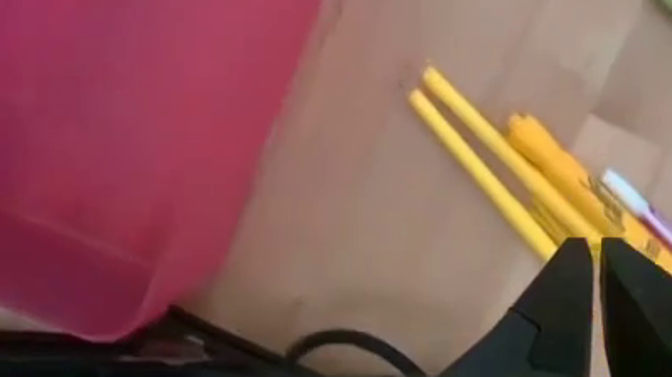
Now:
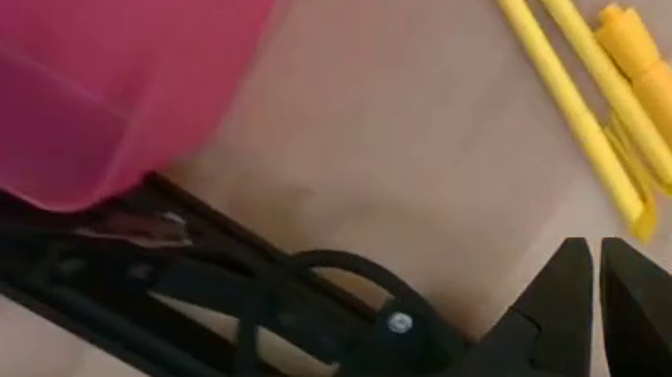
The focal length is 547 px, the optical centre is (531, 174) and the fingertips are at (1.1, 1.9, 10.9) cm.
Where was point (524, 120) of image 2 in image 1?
[466, 214]
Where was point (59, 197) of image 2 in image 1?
[102, 330]
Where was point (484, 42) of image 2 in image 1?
[423, 159]
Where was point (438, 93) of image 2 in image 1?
[395, 204]
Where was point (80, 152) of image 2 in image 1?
[116, 296]
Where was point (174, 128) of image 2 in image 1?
[190, 265]
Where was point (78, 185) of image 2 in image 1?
[118, 319]
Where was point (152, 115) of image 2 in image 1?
[175, 254]
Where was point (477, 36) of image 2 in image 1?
[417, 155]
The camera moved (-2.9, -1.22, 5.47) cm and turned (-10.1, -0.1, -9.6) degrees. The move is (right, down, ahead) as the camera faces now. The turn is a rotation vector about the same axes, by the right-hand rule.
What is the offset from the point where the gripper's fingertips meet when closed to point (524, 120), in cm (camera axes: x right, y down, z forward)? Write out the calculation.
In image 1: (466, 214)
Lens distortion: small
Without the rotation = (466, 214) rotated by (10.1, 0.1, 9.6) degrees = (469, 106)
Parallax in x = 469 - 524 = -55 px
Pixels from centre = 469 - 531 = -62 px
Depth = (focal length * move right - pixels from centre * move ahead) / parallax = (547 * (-2.9) - (-62) * 5.47) / (-55) = (-1586.3 - (-339.14)) / (-55) = -1247.16 / (-55) = 22.7 cm
Right of the camera = (x - centre x) * depth / focal length = (524 - 531) * 22.7 / 547 = -0.3 cm
Down from the camera = (y - centre y) * depth / focal length = (120 - 174) * 22.7 / 547 = -2.2 cm
From the fingertips = (right, down, depth) - fingertips = (-0.3, -2.2, 22.7) - (1.1, 1.9, 10.9) = (-1.4, -4.1, 11.8) cm
Between the fingers? no
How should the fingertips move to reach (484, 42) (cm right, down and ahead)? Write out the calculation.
In image 1: (423, 159)
Lens distortion: small
Without the rotation = (423, 159) rotated by (10.1, 0.1, 9.6) degrees = (434, 43)
Parallax in x = 434 - 484 = -50 px
Pixels from centre = 434 - 531 = -97 px
Depth = (focal length * move right - pixels from centre * move ahead) / parallax = (547 * (-2.9) - (-97) * 5.47) / (-50) = (-1586.3 - (-530.59)) / (-50) = -1055.71 / (-50) = 21.1 cm
Right of the camera = (x - centre x) * depth / focal length = (484 - 531) * 21.1 / 547 = -1.8 cm
Down from the camera = (y - centre y) * depth / focal length = (42 - 174) * 21.1 / 547 = -5.1 cm
From the fingertips = (right, down, depth) - fingertips = (-1.8, -5.1, 21.1) - (1.1, 1.9, 10.9) = (-2.9, -7.0, 10.2) cm
Between the fingers? no
